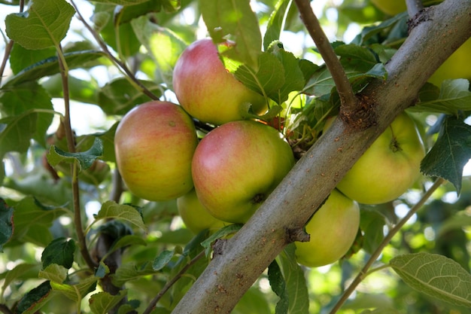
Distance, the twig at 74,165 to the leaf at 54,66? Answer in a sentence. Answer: They're about 4.8 inches apart.
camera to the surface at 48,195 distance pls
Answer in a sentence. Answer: The surface at 48,195 sits about 34.3 inches away.
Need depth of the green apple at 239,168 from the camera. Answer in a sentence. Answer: Its depth is about 23.7 inches.
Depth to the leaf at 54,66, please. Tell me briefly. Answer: Maybe 28.1 inches.
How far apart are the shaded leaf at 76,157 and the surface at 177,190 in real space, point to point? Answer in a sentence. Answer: I'd say 4.2 inches.
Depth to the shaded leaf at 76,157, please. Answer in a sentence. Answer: I'd say 23.1 inches.
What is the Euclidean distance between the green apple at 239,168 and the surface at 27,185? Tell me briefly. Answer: Roughly 14.0 inches in a straight line.
